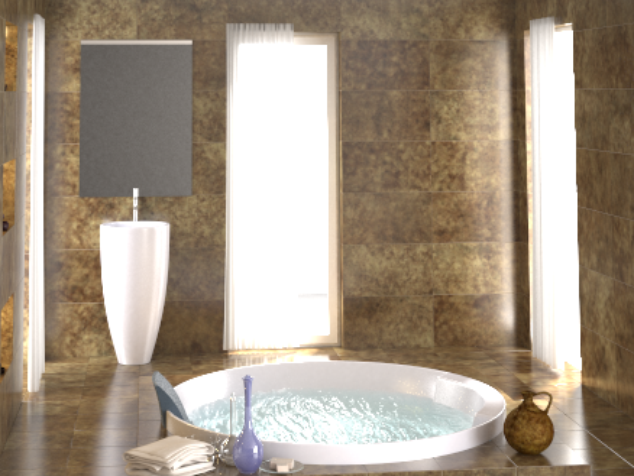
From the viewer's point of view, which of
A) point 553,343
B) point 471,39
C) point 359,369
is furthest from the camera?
point 471,39

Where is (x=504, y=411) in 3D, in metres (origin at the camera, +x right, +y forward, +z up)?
(0.92, 6.52, -0.83)

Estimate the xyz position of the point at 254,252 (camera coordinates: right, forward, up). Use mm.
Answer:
(-434, 8794, -86)

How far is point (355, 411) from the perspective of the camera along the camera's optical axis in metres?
7.00

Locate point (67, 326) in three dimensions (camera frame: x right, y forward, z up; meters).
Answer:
(-1.69, 8.73, -0.58)

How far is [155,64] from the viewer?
8596 millimetres

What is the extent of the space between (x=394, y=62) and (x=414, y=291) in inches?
63.0

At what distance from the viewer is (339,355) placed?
8818mm

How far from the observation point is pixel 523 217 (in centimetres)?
898

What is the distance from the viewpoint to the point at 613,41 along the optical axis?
7085 millimetres

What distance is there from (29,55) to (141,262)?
156 cm

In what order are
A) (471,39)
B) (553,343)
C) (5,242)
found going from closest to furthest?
1. (5,242)
2. (553,343)
3. (471,39)

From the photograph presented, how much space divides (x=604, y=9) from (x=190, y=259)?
3.34 metres

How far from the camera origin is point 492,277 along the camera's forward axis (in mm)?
9093

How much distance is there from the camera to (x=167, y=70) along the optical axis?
339 inches

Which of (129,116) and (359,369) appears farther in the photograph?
(129,116)

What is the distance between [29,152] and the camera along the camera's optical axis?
8.36 m

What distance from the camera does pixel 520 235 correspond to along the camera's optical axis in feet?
29.8

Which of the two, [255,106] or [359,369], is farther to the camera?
[255,106]

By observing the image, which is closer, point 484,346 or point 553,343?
point 553,343

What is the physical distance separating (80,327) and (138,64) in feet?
5.97

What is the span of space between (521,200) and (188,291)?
241cm

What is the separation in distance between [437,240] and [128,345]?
226cm
